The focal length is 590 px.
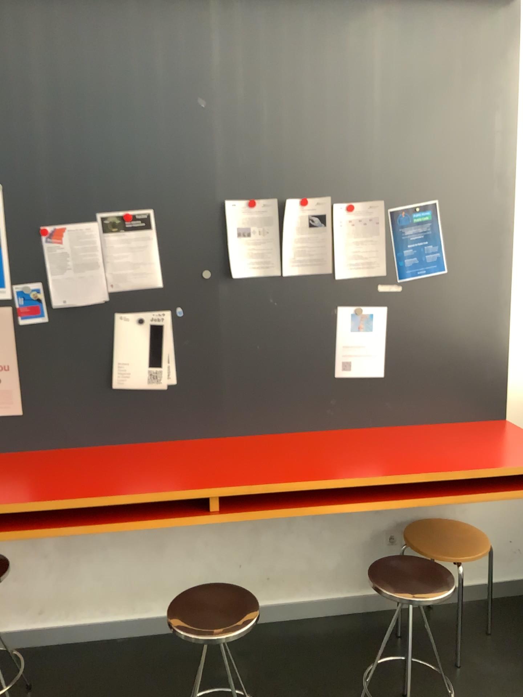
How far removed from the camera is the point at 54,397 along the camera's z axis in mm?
2297

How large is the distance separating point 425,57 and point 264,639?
248 centimetres

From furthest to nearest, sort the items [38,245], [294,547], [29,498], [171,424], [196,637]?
1. [294,547]
2. [171,424]
3. [38,245]
4. [29,498]
5. [196,637]

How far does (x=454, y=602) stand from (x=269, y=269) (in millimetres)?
1632

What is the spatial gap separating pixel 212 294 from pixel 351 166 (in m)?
0.75

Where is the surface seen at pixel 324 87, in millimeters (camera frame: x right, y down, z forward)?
(247, -981, 2270)

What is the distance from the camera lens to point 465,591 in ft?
9.09

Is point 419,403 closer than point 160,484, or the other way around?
point 160,484

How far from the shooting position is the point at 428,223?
2.39 metres

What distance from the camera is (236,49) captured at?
2.21m

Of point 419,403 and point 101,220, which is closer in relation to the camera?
point 101,220

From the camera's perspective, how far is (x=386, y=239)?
2.39m

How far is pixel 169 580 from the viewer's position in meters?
2.56

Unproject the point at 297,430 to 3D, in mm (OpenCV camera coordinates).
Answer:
(152, 371, 2439)

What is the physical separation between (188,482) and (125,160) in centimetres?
121

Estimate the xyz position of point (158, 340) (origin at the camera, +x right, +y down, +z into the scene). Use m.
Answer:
(-0.40, 0.00, 2.32)

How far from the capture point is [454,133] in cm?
237

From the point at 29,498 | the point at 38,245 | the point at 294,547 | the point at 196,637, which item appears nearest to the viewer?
the point at 196,637

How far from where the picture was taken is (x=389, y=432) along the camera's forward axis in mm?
2400

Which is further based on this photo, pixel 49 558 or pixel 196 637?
pixel 49 558

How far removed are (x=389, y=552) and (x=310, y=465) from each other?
2.71 feet

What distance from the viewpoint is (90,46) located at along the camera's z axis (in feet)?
7.00

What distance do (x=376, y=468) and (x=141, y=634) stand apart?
1336mm
